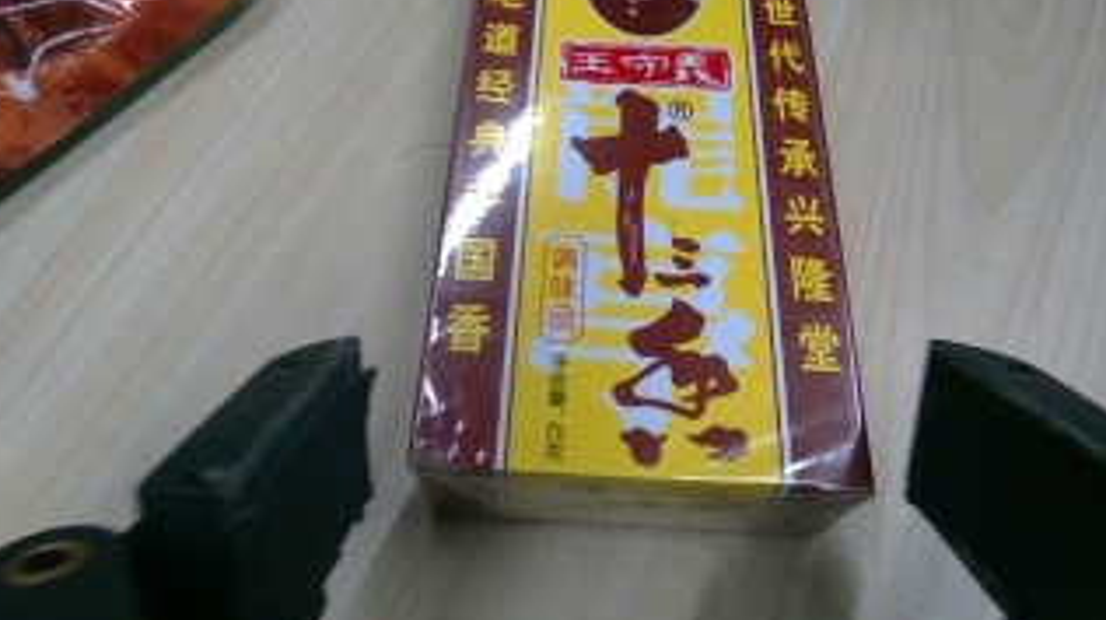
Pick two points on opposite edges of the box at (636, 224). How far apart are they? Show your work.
Real size: about 5.7 cm
Edges: (446, 224), (834, 224)
Size in the image = 834 - 446 = 388 px
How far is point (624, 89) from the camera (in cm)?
12.1
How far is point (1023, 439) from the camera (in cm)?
7.4
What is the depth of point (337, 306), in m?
0.130
